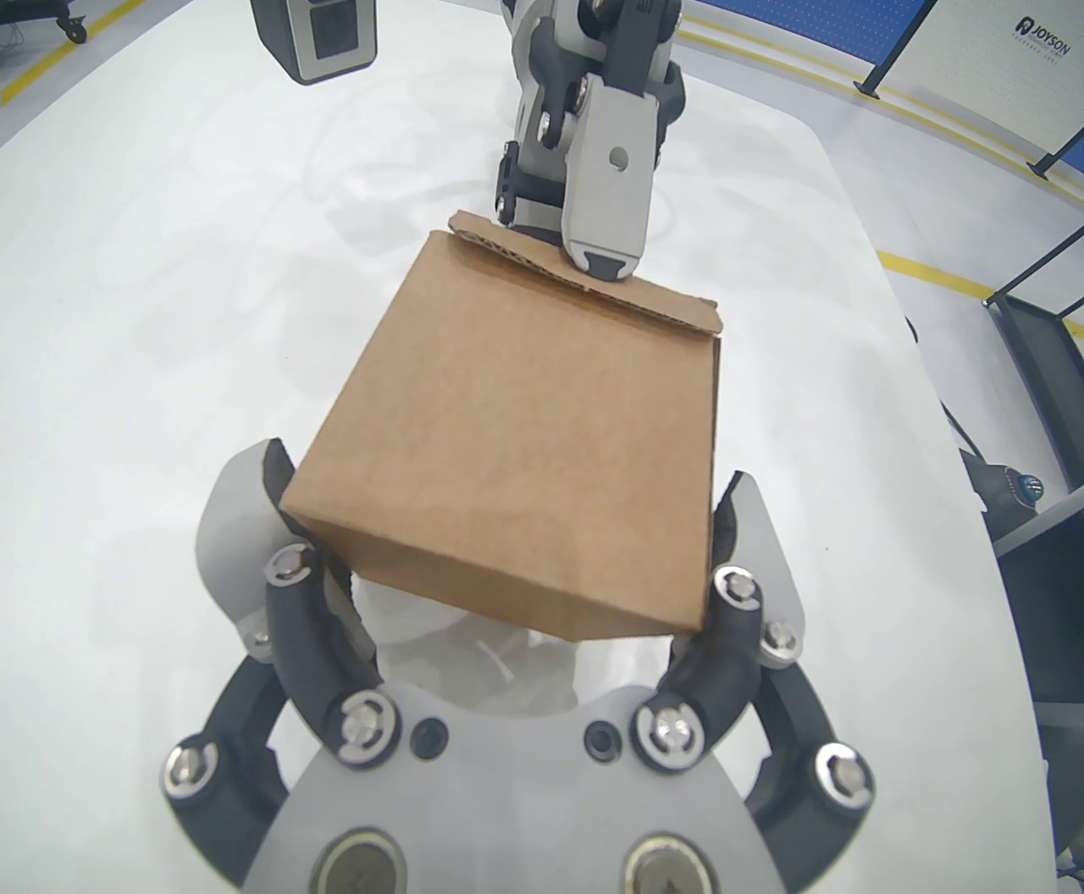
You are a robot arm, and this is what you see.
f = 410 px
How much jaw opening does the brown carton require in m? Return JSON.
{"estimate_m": 0.081}
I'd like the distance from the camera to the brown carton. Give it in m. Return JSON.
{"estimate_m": 0.083}
